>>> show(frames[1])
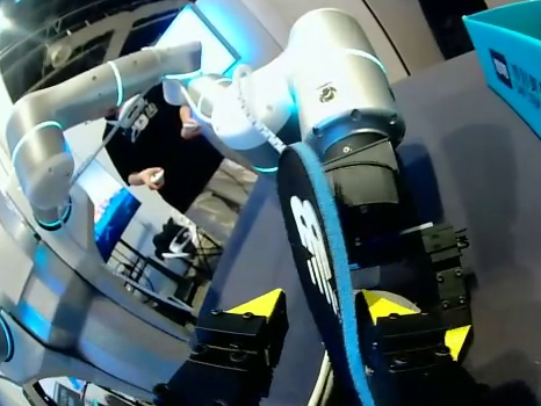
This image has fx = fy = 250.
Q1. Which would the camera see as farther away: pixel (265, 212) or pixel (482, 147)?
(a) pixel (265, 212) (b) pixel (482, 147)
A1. (a)

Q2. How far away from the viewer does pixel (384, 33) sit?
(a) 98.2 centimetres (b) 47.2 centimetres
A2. (a)

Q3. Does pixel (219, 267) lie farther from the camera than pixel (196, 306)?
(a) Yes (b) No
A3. (b)

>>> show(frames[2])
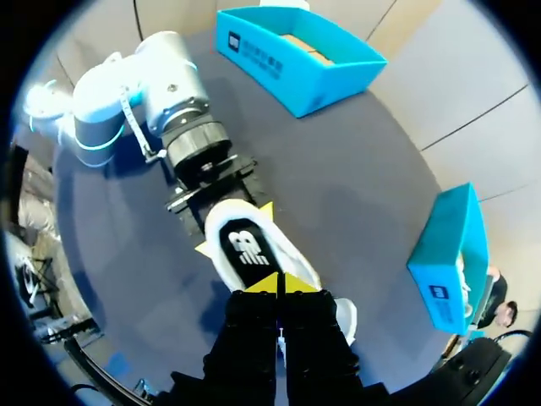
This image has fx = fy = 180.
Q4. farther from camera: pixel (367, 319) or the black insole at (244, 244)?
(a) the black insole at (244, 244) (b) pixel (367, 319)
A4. (b)

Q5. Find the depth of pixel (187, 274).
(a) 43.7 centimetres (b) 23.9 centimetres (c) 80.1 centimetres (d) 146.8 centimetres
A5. (b)

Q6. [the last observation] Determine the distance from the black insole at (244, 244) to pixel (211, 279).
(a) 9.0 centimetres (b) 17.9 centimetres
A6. (a)

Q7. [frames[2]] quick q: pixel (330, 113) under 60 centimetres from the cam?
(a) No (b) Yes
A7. (b)

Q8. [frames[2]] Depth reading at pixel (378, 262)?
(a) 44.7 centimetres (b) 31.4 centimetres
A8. (b)

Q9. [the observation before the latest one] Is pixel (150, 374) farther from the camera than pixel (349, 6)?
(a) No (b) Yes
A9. (a)

